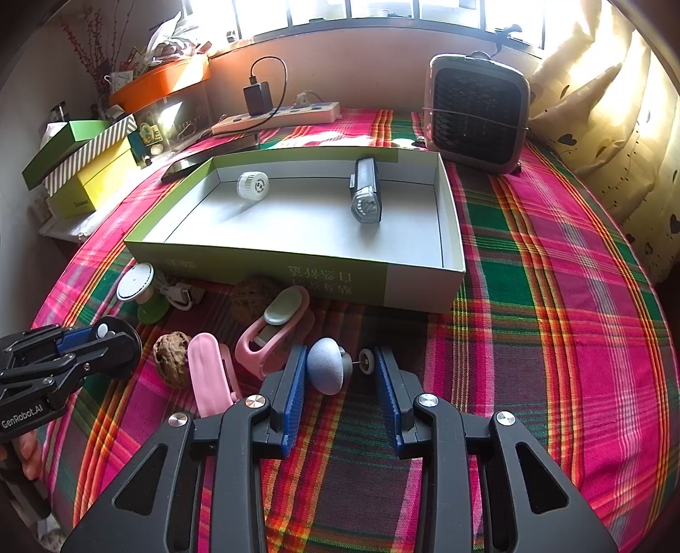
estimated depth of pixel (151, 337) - 6 in
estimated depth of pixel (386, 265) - 5 in
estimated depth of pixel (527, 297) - 6 in
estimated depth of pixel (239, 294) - 5 in
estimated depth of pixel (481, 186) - 9 in
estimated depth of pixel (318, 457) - 4 in
